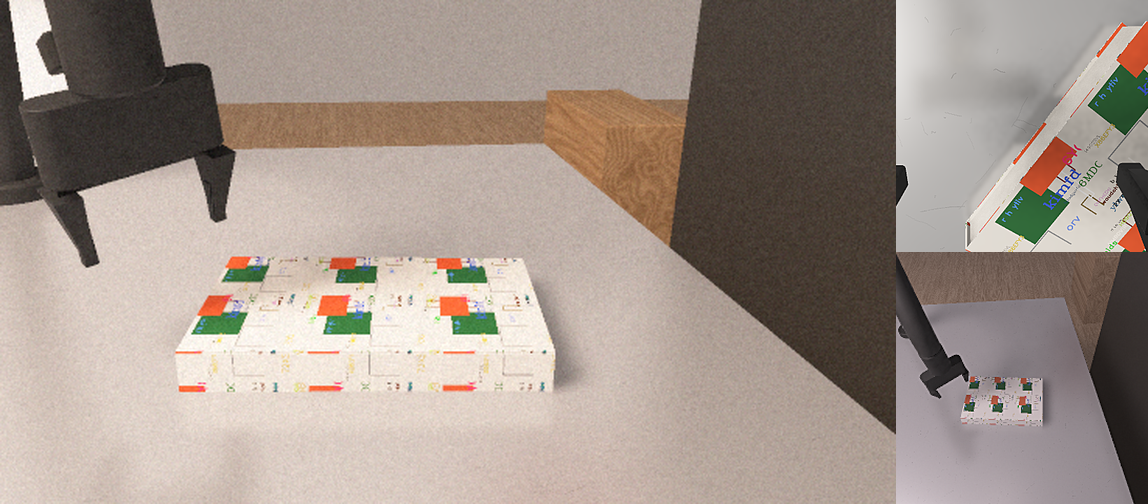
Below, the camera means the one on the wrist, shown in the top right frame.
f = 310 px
Could you estimate how far the book at (x=1104, y=131) is from the camera, in mm? ~172mm.
Is pixel (x=1133, y=68) set back farther from the camera than pixel (x=1030, y=140)? No.
what is distance of pixel (x=1032, y=230) to the camera
Measure in mm. ~183mm.
Tell me the distance from the viewpoint to pixel (x=942, y=19). Measure in mm. ~166mm.
How far is pixel (x=899, y=102) from me, looking through this camera, in mm? ~175mm.
Find the depth of pixel (x=1039, y=113). Measure in mm. ~191mm.
distance from camera to pixel (x=944, y=57), in mm? ~172mm.
